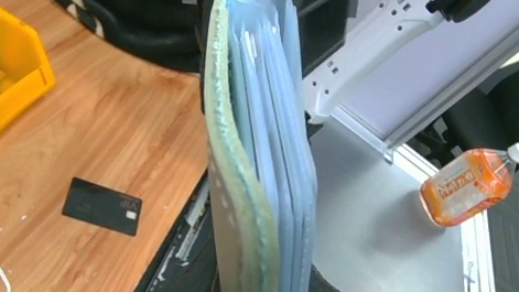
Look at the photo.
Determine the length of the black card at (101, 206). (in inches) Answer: 3.3 in
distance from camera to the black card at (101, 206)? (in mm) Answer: 548 mm
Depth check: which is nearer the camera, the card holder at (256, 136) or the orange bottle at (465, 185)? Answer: The card holder
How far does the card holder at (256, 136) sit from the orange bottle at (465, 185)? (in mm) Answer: 849 mm
